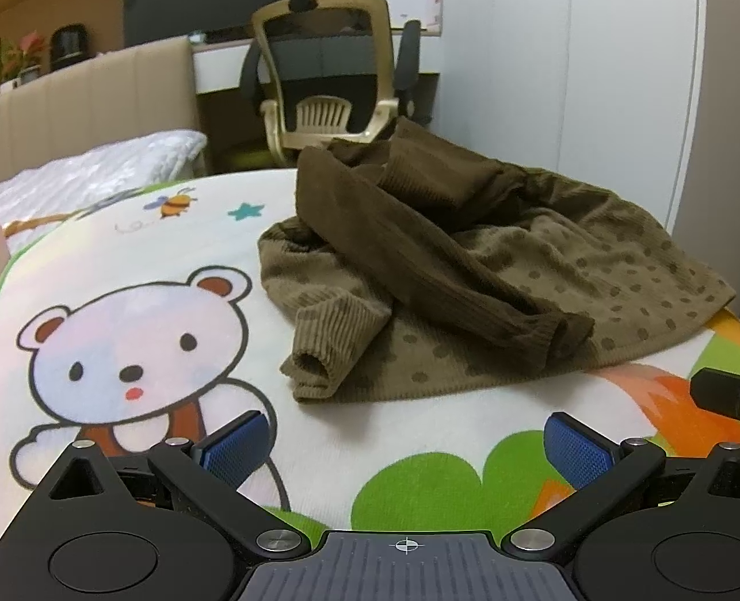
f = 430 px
The distance between the lens and the spot at pixel column 107, row 469 is 2.9 in.
The spot at pixel column 98, row 420 is at a depth of 8.5 in.
From the viewpoint of this photo, the spot at pixel column 538, row 272 is 12.6 in away.
The distance between the lens and the spot at pixel column 397, row 364 is 9.8 in.
Between the spot at pixel column 558, row 271 and the spot at pixel column 407, row 24, the one more in the foreground is the spot at pixel column 558, row 271.
The camera sees the spot at pixel column 68, row 300 at a depth of 12.9 in.
